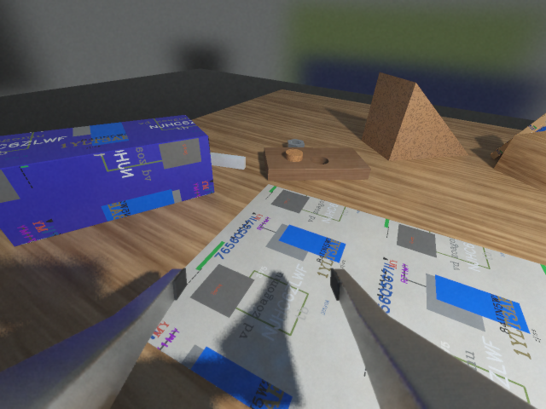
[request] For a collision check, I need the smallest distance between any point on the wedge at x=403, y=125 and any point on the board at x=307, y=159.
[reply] About 0.057 m
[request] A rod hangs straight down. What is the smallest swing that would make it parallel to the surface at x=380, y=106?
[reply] About 0 deg
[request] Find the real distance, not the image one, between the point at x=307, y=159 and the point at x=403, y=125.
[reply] About 0.151 m
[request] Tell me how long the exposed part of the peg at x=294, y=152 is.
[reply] About 0.009 m
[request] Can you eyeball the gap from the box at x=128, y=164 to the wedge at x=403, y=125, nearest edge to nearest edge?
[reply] About 0.276 m
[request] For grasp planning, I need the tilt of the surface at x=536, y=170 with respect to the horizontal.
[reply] About 90 deg
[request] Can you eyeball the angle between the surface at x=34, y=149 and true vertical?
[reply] About 90 deg
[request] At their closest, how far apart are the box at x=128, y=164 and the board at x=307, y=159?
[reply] About 0.071 m
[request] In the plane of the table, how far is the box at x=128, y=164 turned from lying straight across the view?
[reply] About 32 deg
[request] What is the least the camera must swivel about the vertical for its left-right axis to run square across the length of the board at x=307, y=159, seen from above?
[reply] About 82 deg
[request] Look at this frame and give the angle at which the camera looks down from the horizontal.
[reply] About 36 deg
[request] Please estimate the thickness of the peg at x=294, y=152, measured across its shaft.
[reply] About 0.024 m
